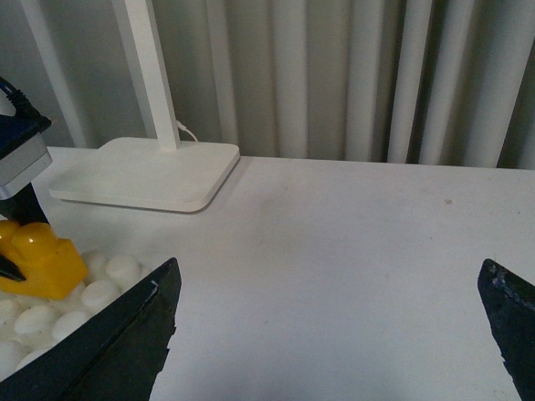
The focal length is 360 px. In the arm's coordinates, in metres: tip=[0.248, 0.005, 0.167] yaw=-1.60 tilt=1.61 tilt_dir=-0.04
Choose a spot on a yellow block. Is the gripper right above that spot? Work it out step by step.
Yellow block: at (49, 261)
Spot straight below the gripper: below the picture
Offset right in the picture: about -0.180 m
Offset up in the picture: about 0.119 m
Picture right, in the arm's axes = (cos(yaw), sin(yaw)) = (cos(-1.60), sin(-1.60)) = (-0.029, -1.000)
Picture up, in the arm's axes = (-sin(yaw), cos(yaw)) = (1.000, -0.029)
Move = offset right * picture right + offset up * picture up = -0.180 * (-0.029, -1.000) + 0.119 * (1.000, -0.029) = (0.124, 0.177) m
New position = tip + move = (0.248, 0.005) + (0.124, 0.177) = (0.372, 0.182) m
Length of the move = sqrt(0.124^2 + 0.177^2) = 0.216 m
Lined up (within 0.02 m)? 0.216 >= 0.02, so no
